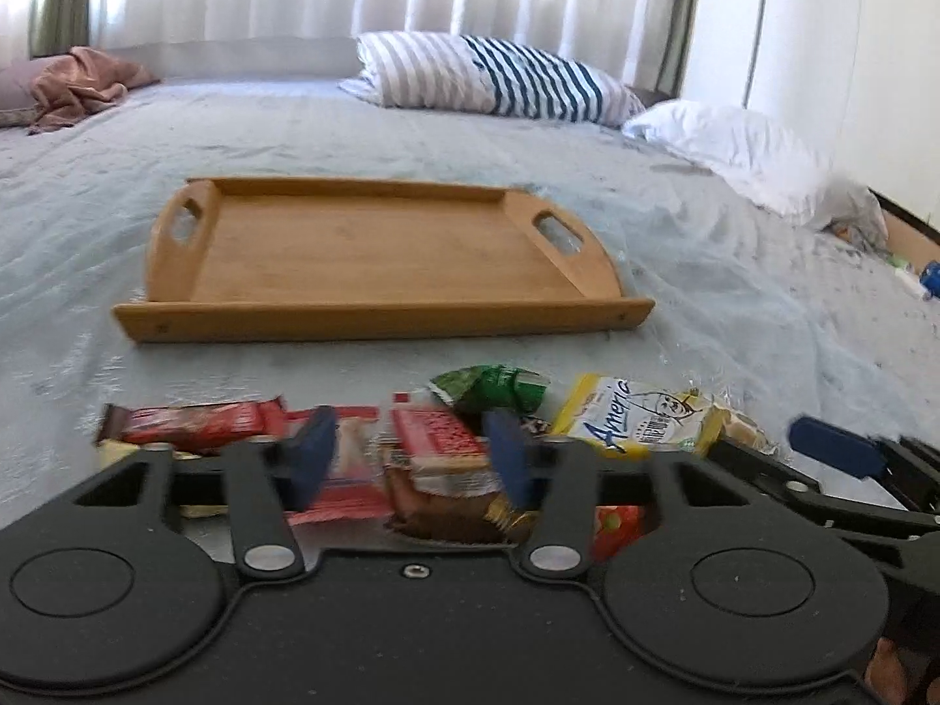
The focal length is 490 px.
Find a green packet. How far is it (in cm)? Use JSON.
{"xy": [494, 387], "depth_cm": 24.0}
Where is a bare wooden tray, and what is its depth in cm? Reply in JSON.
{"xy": [382, 316], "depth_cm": 29.7}
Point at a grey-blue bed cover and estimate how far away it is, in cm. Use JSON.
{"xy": [28, 279], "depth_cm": 27.7}
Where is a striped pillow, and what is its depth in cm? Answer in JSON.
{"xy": [497, 78], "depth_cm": 124.6}
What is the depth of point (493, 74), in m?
1.242
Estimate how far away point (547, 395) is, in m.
0.278
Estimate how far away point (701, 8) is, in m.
1.372
